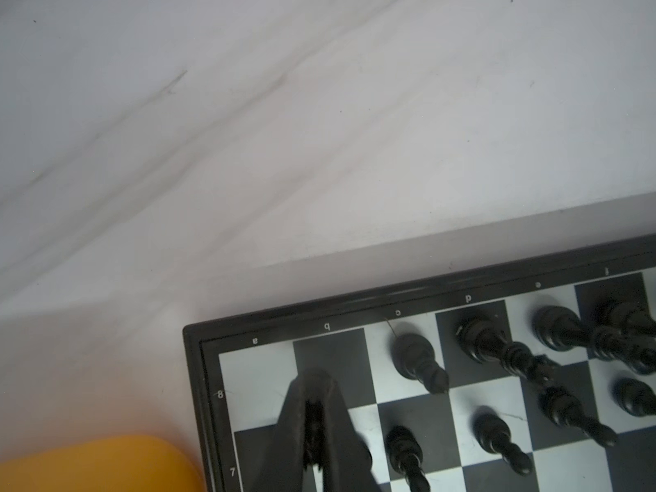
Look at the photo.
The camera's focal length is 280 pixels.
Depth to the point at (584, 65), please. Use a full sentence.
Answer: Seen from the camera, the point at (584, 65) lies at a depth of 6.6 inches.
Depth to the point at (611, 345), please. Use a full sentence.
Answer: Seen from the camera, the point at (611, 345) lies at a depth of 4.4 inches.
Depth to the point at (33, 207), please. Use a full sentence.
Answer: Seen from the camera, the point at (33, 207) lies at a depth of 5.7 inches.
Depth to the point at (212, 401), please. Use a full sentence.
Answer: Seen from the camera, the point at (212, 401) lies at a depth of 5.2 inches.
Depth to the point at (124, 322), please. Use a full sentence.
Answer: Seen from the camera, the point at (124, 322) lies at a depth of 5.9 inches.
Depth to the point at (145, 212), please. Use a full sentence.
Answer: Seen from the camera, the point at (145, 212) lies at a depth of 5.9 inches.
